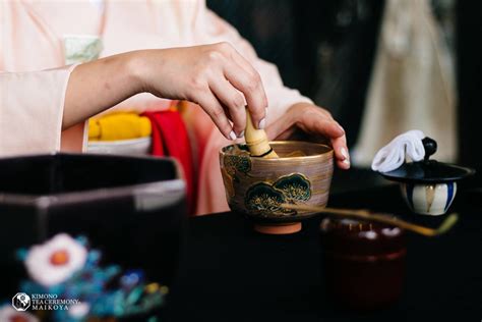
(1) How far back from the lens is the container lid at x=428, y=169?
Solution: About 108.2 centimetres from the camera.
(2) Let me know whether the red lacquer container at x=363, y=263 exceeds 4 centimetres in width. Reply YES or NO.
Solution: YES.
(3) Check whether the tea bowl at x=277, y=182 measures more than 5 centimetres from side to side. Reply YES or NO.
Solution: YES.
